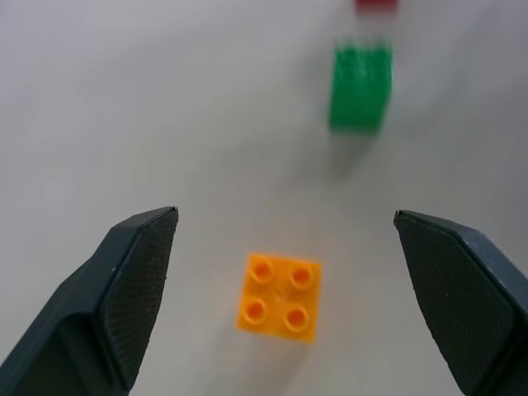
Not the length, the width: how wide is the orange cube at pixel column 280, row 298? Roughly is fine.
About 33 millimeters.
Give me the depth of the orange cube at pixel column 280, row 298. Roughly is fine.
About 136 millimeters.
